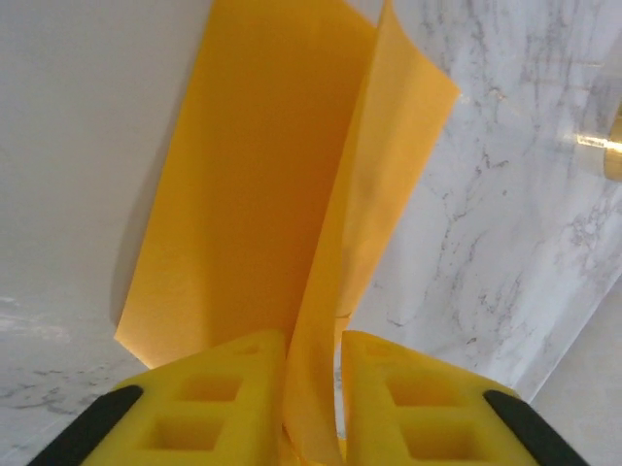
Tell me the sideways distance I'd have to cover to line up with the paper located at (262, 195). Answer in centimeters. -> 1.5 cm to the left
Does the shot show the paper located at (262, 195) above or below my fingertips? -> above
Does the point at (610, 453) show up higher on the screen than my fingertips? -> no
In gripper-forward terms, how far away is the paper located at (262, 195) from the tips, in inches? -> 1.3 in
